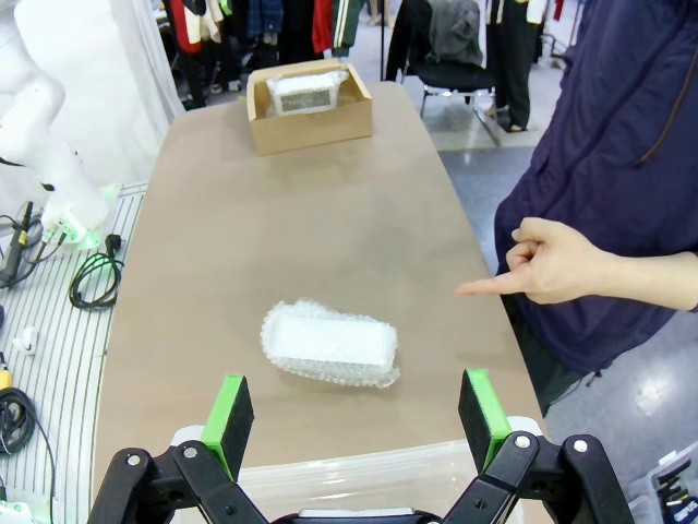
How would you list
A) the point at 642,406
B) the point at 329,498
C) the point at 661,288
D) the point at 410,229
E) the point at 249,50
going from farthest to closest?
the point at 249,50, the point at 642,406, the point at 410,229, the point at 329,498, the point at 661,288

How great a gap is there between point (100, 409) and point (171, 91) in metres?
2.079

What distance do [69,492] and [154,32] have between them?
209.1 centimetres

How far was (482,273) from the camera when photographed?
0.575 m

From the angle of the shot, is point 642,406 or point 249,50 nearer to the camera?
point 642,406

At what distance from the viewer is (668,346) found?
1350 mm

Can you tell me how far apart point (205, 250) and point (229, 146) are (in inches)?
11.52

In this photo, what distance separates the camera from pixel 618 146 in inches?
15.37

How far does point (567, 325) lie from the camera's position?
0.545 m

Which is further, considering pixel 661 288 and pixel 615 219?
pixel 615 219

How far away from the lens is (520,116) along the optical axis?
225.0 centimetres

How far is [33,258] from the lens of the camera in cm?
82.7

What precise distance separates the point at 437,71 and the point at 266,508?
2.222 metres

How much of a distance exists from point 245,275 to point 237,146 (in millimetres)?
350

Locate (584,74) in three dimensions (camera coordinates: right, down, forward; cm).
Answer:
(30.8, -25.6, 41.4)

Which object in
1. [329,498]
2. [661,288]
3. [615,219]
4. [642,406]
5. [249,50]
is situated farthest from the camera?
[249,50]

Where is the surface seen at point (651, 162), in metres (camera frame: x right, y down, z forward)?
(0.349, -0.124, 0.353)

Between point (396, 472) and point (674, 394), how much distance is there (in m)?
1.609

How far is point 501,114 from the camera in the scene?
2.378m

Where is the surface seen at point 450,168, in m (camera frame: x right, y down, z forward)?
(0.563, -0.559, 2.114)

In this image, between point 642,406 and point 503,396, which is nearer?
point 503,396

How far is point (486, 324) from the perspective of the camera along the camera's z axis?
0.522 m

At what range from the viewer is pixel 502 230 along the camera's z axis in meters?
0.656
